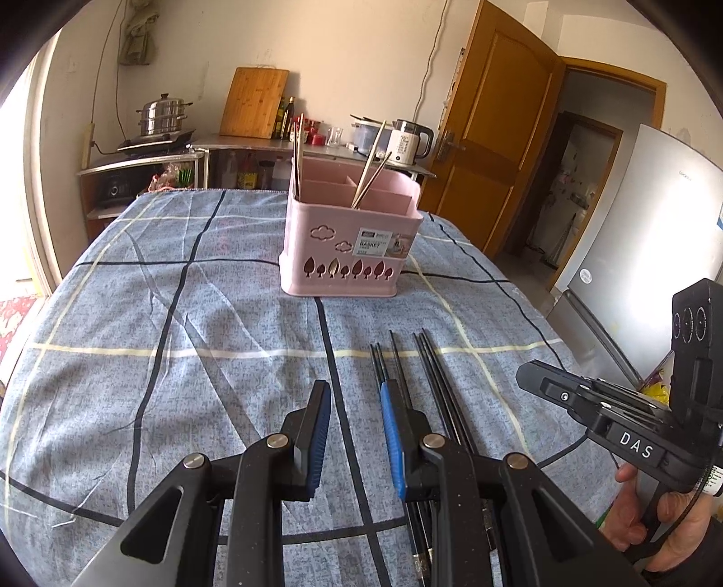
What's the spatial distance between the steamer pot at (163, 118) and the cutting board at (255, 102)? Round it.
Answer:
Approximately 52 centimetres.
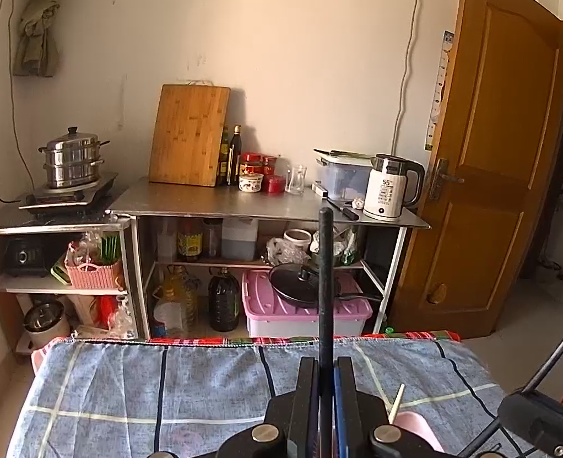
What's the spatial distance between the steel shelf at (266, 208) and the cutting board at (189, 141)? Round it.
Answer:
Approximately 49 centimetres.
